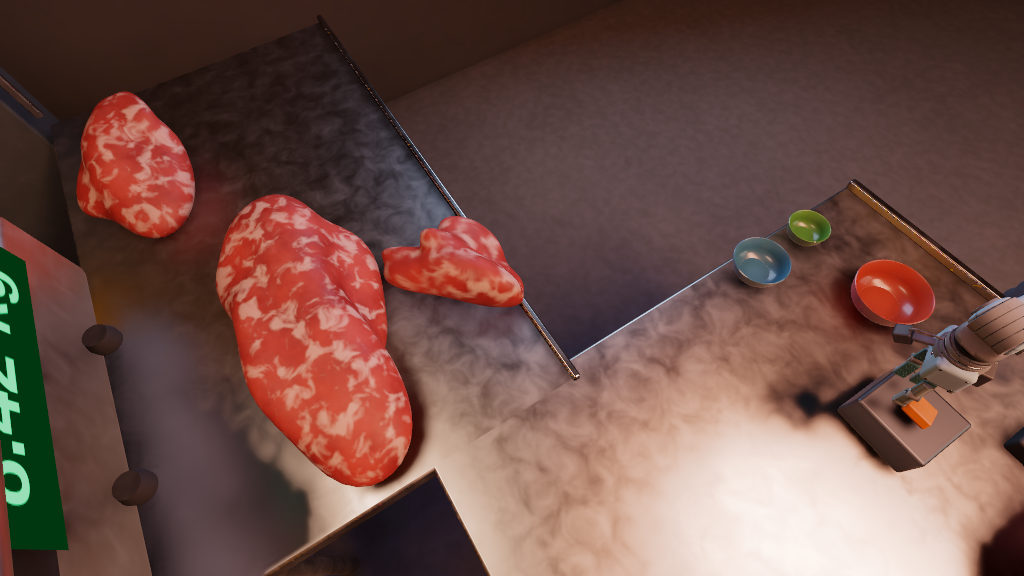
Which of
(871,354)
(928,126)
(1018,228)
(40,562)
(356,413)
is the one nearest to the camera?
(40,562)

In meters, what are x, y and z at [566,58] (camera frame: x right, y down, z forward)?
(0.309, -1.300, 2.812)

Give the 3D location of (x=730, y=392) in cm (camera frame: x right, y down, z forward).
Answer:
(43.5, 20.8, 98.8)

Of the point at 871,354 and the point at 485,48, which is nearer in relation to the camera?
the point at 871,354

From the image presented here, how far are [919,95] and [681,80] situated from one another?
3.932 ft

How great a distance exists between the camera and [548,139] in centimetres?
251.8

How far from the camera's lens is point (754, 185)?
2325 mm

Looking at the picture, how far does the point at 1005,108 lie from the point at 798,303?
2.518 meters

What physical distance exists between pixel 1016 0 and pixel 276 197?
4.176 m

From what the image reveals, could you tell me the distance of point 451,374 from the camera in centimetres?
102.9

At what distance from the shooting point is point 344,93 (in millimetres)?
1457

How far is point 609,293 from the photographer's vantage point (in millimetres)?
2083

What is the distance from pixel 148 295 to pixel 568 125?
200.0cm

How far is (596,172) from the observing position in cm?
240.1

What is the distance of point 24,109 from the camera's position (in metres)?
1.417

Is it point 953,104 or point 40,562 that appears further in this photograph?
point 953,104

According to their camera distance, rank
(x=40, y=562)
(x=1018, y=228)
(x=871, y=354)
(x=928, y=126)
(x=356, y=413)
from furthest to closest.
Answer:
(x=928, y=126), (x=1018, y=228), (x=871, y=354), (x=356, y=413), (x=40, y=562)

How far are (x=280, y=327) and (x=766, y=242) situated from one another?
102.8 cm

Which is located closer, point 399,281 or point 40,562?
point 40,562

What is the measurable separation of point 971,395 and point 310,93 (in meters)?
1.752

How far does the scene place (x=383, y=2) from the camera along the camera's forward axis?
2280mm

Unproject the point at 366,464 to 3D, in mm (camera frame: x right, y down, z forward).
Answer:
(-252, 305, 859)

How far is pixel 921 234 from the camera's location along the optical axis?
43.95 inches
